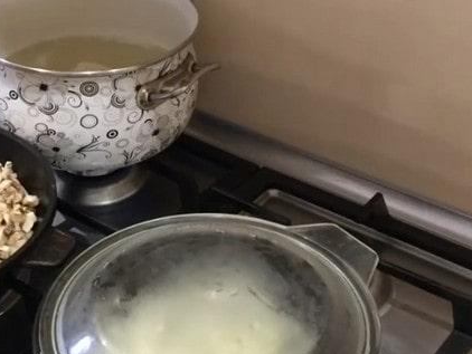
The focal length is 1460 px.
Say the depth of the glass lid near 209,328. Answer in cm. approximately 109.0 cm
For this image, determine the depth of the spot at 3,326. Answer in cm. approximately 121.2 cm
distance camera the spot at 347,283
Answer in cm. approximately 114.2 cm
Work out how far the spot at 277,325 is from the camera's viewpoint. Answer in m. approximately 1.094 m
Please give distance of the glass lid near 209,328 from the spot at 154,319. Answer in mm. approximately 43 mm
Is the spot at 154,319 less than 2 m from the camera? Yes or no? yes
